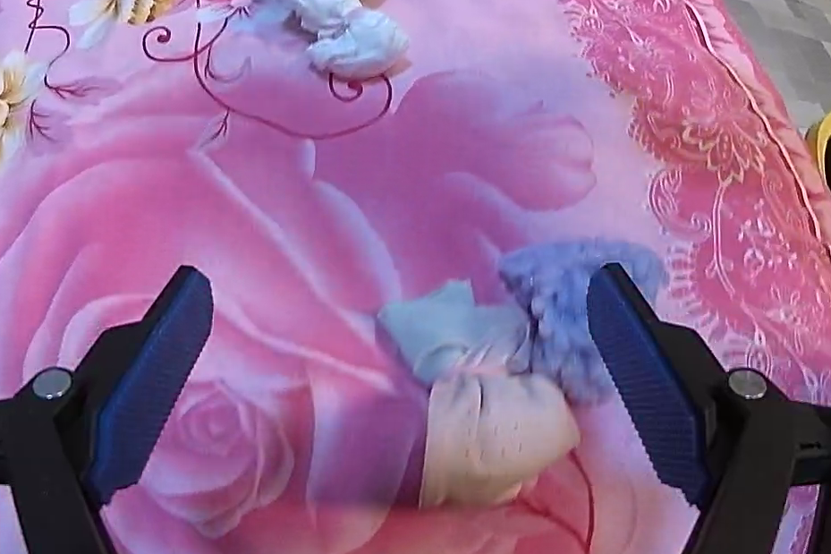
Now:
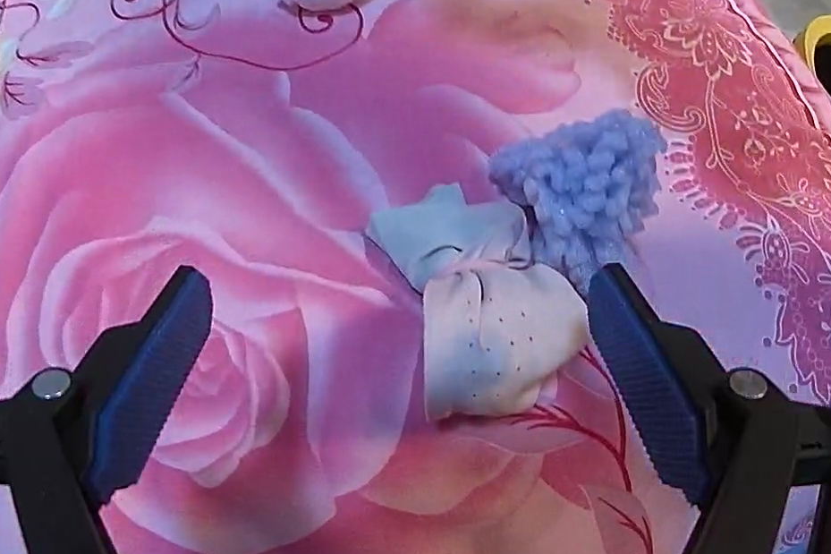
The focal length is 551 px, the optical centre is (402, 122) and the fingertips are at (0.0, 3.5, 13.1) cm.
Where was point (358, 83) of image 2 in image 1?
[382, 162]
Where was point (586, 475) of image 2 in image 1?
out of view
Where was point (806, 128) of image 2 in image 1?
[807, 238]
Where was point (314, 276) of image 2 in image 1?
[325, 355]
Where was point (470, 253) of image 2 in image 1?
[474, 354]
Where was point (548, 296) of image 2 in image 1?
[541, 409]
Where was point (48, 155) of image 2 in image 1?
[72, 200]
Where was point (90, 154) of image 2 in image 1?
[114, 205]
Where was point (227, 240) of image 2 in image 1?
[244, 311]
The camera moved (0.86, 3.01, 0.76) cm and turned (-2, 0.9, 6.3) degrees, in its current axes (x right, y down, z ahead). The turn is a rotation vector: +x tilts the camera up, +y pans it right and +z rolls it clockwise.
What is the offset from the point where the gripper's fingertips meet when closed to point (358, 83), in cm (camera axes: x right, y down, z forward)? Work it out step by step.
In image 1: (382, 162)
Lens distortion: small
With the camera's turn undone = (382, 162) rotated by (2, -0.9, -6.3) degrees = (377, 145)
Disparity in y = 145 - 83 = 62 px
Pixels from centre = 145 - 122 = 23 px
Depth = (focal length × move down - pixels from centre × move ahead) / disparity = (551 × 3.01 - 23 × 0.76) / 62 = (1658.51 - 17.48) / 62 = 1641.03 / 62 = 26.5 cm
Right of the camera = (x - centre x) × depth / focal length = (358 - 402) × 26.5 / 551 = -2.1 cm
Down from the camera = (y - centre y) × depth / focal length = (83 - 122) × 26.5 / 551 = -1.9 cm
From the fingertips = (right, down, depth) - fingertips = (-2.1, -1.9, 26.5) - (0.0, 3.5, 13.1) = (-2.1, -5.4, 13.4) cm
If I closed now, would that point be between the fingertips? no
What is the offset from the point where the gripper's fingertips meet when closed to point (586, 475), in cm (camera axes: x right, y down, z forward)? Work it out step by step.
In image 1: out of view, so can't triangulate
Estimated depth ≈ 14.2 cm
Right of the camera ≈ 5.9 cm
Down from the camera ≈ 11.3 cm
From the fingertips = (right, down, depth) - fingertips = (5.9, 11.3, 14.2) - (0.0, 3.5, 13.1) = (5.9, 7.8, 1.1) cm
If I closed now, would that point be between the fingertips? no
